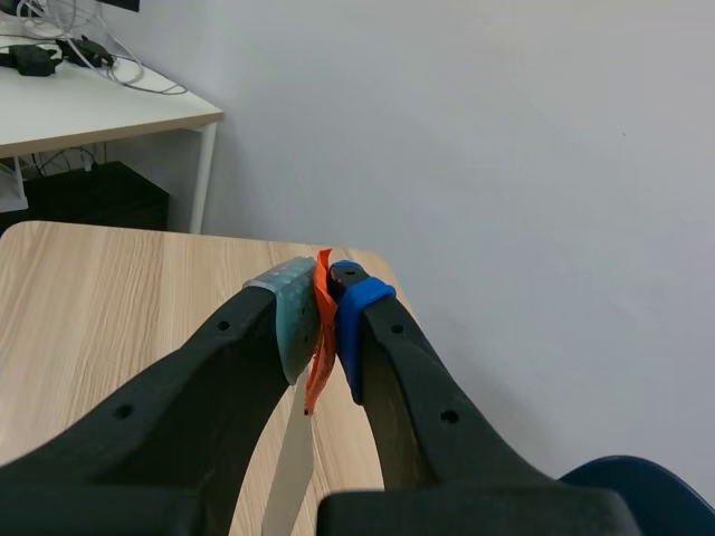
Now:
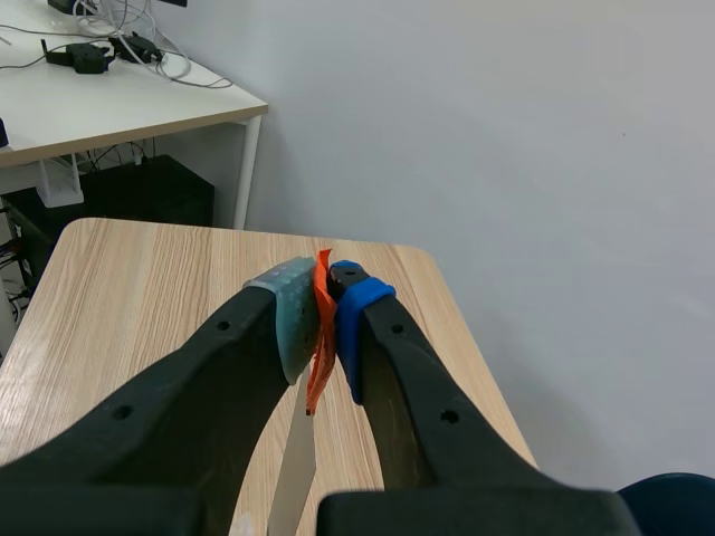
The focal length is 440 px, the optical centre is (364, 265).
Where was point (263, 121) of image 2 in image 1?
[218, 128]
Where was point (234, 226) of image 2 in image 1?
[189, 231]
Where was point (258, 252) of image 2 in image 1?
[211, 256]
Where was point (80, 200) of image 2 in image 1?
[24, 206]
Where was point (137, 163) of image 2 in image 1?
[87, 169]
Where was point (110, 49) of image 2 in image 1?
[57, 52]
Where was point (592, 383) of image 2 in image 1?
[541, 380]
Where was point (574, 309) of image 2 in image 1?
[523, 309]
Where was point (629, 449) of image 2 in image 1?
[576, 441]
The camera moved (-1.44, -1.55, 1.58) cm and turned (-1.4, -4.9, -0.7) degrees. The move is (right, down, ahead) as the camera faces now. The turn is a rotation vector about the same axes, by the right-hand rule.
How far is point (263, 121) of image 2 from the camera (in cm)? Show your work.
In image 1: (218, 128)
Lens distortion: small
Without the rotation = (218, 128) rotated by (1.4, 4.9, 0.7) degrees = (259, 118)
Disparity in x = 259 − 263 = -4 px, too small to triangulate
Depth ≈ 131.2 cm
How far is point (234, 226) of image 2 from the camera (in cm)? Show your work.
In image 1: (189, 231)
Lens distortion: small
Without the rotation = (189, 231) rotated by (1.4, 4.9, 0.7) degrees = (231, 219)
Disparity in y = 219 − 226 = -7 px, too small to triangulate
Depth ≈ 148.2 cm
